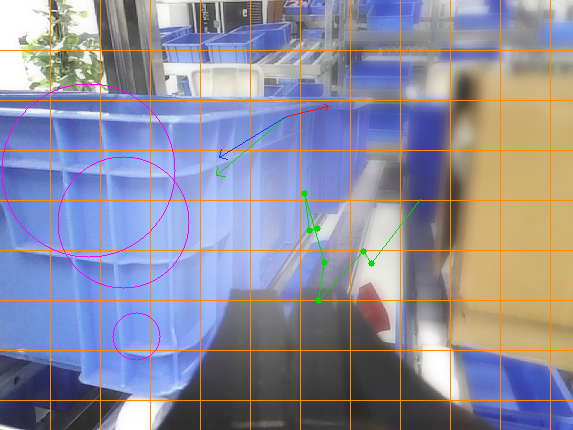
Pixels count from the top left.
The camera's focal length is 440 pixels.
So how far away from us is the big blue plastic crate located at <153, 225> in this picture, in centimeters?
23.4 centimetres.
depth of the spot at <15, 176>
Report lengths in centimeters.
Close to 23.9 centimetres.
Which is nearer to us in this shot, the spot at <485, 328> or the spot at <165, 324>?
The spot at <165, 324>.
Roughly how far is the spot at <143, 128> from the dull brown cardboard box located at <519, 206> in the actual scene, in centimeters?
Looks like 22.7 centimetres.
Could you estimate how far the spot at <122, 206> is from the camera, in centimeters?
23.1 centimetres or so.
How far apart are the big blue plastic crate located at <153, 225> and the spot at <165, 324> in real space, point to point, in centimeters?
Looks like 5.9 centimetres.
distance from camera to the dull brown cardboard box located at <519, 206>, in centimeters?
Roughly 28.0 centimetres from the viewpoint.
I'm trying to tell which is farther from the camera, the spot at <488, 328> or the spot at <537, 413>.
The more distant is the spot at <537, 413>.
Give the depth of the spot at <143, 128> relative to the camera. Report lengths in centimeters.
21.6 centimetres or so.
